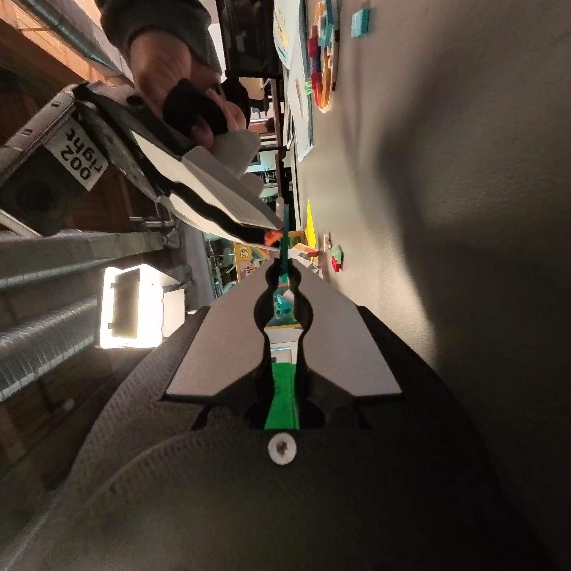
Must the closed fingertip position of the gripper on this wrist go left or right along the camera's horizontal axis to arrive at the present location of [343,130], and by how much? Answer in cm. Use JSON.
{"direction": "right", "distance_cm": 3.7}

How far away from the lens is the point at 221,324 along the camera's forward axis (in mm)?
87

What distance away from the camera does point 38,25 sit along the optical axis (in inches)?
101.04

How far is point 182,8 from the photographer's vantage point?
175mm

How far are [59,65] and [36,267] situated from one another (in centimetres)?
224.3

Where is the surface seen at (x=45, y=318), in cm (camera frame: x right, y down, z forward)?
(-208.5, 28.3, 208.2)

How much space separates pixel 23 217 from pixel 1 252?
102.11 inches

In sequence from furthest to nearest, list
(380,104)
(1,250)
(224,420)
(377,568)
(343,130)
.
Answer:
(1,250)
(343,130)
(380,104)
(224,420)
(377,568)

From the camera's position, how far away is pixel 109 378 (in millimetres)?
3071

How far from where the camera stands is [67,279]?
112.12 inches

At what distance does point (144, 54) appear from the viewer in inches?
6.50

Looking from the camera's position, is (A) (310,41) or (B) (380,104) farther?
(A) (310,41)

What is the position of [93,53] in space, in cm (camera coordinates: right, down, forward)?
(-220.9, -267.5, 275.7)

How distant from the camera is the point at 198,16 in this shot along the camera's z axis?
0.602 feet

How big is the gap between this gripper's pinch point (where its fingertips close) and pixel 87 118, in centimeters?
16.2

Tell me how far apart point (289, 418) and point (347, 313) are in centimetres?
18.1

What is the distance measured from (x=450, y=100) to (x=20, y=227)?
227mm

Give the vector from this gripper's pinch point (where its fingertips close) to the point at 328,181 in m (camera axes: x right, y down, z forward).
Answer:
(0.038, -0.078, 0.061)

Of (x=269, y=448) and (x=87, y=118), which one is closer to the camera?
(x=269, y=448)

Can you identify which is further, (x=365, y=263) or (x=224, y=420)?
(x=365, y=263)

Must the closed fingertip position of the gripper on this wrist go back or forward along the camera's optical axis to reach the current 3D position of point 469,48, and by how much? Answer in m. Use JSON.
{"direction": "back", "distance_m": 0.097}

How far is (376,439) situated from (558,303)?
0.139 ft

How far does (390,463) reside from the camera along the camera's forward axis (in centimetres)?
4.8

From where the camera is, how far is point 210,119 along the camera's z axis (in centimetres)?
15.5

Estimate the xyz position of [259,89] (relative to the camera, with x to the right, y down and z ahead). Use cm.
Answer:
(-25.1, -189.0, 231.2)

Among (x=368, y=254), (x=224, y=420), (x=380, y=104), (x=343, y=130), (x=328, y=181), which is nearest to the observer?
(x=224, y=420)

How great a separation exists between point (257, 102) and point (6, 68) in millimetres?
2449
